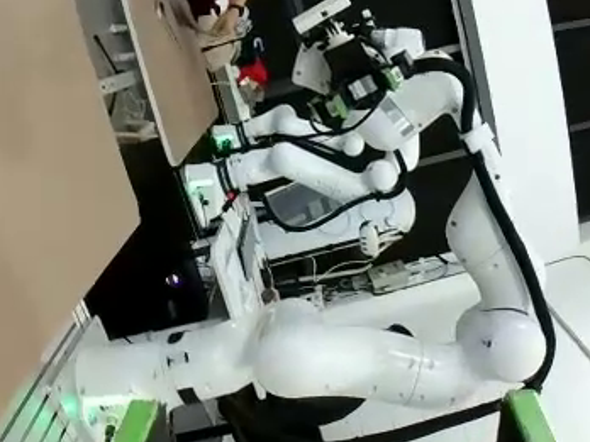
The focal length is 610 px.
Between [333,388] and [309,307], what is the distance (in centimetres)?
13.8

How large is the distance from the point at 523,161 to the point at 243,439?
10.279ft

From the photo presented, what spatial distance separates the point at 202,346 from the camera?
2.903 feet

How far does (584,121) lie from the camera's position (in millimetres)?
4411

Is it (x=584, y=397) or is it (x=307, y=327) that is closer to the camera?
(x=307, y=327)

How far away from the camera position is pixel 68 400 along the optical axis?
83.3 centimetres

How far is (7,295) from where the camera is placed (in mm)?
553

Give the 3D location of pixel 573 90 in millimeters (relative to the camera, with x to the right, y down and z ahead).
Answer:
(2137, -1027, 4338)

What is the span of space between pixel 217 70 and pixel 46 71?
2.875 metres

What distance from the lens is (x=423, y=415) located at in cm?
322.0

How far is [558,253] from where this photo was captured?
4664 millimetres

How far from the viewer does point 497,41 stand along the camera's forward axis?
13.821 feet

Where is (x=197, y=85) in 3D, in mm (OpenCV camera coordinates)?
(-403, -556, 2463)

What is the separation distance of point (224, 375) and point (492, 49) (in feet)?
13.052

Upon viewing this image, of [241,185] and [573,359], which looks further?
[573,359]

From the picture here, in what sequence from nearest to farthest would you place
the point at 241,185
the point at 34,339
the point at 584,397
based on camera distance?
the point at 34,339 → the point at 241,185 → the point at 584,397

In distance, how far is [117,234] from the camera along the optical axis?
0.901 metres

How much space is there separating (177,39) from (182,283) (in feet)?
3.616

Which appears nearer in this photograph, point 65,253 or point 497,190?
point 65,253

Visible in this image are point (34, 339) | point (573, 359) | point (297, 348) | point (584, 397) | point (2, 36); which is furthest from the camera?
point (573, 359)

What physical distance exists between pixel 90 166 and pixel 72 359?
0.293 meters

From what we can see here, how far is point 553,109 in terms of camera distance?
435.2 cm

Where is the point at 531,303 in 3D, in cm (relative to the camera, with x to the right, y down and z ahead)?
(35.3, 12.3, 86.6)
